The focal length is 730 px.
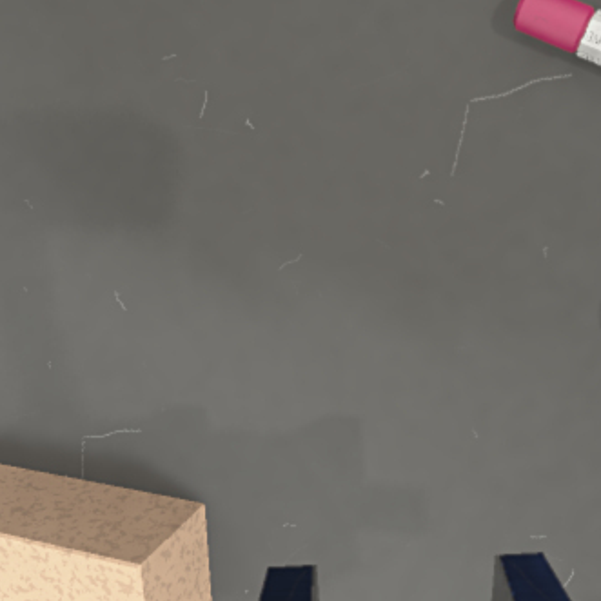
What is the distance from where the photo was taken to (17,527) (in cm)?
21.1

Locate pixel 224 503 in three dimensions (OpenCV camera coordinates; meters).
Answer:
(-0.023, 0.061, 0.219)

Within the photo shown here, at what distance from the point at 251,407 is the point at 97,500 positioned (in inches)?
2.35

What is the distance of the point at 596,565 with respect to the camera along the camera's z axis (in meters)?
0.18

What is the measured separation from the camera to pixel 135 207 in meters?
0.20

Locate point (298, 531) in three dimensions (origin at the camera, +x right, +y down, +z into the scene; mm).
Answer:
(-1, 68, 210)

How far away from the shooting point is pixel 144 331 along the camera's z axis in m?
0.21

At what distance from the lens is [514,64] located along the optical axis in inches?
6.25

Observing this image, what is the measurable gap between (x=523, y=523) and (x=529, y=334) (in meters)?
0.05

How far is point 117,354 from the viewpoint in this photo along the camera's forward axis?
0.22 m

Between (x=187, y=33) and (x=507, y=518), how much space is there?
5.72 inches

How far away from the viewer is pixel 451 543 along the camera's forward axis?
7.55 inches

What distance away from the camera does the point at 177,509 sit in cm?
21.8

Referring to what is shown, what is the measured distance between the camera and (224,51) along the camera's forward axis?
185 millimetres

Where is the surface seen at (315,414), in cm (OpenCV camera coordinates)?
(0.4, 3.1, 19.9)
